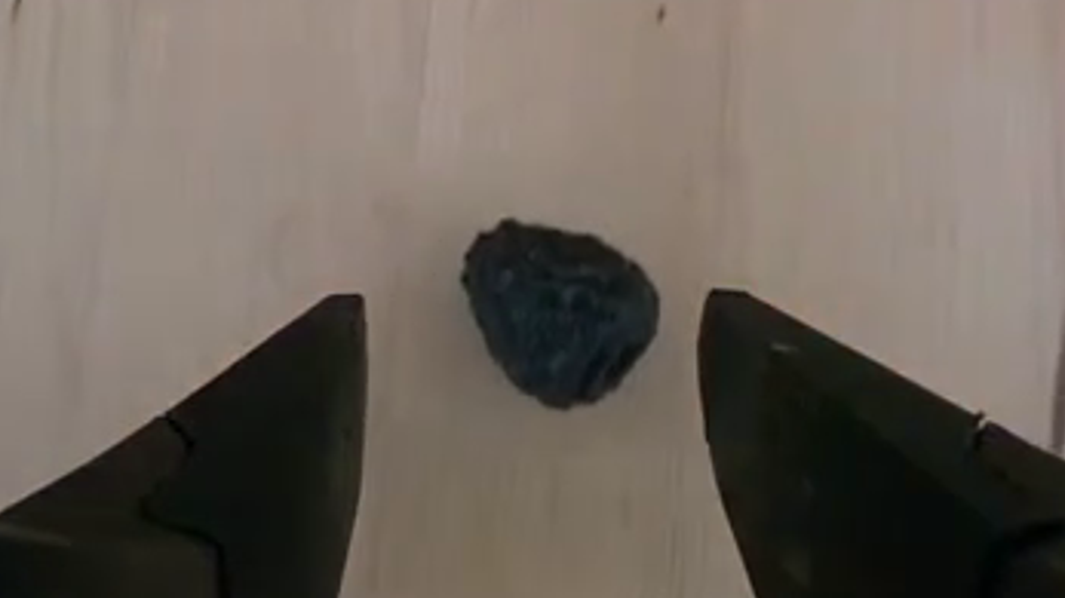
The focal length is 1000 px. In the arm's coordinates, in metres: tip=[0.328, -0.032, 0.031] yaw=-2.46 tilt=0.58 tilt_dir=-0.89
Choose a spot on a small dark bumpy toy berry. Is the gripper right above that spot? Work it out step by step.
Small dark bumpy toy berry: pixel (560, 314)
Spot straight below the gripper: (498, 359)
Gap right in the image ≈ 0.007 m
Gap up in the image ≈ 0.006 m
Image right, in the arm's axes = (cos(yaw), sin(yaw)) = (cos(-2.46), sin(-2.46)) = (-0.777, -0.630)
Image up, in the arm's axes = (-sin(yaw), cos(yaw)) = (0.630, -0.777)
Move = gap right × image right + gap up × image up = 0.007 × (-0.777, -0.630) + 0.006 × (0.630, -0.777) = (-0.002, -0.009) m
Target = tip + move = (0.328, -0.032) + (-0.002, -0.009) = (0.326, -0.041) m
Length of the move = √((-0.002)² + (-0.009)²) = 0.009 m
Lined up (within 0.02 m)? 0.009 < 0.02, so yes
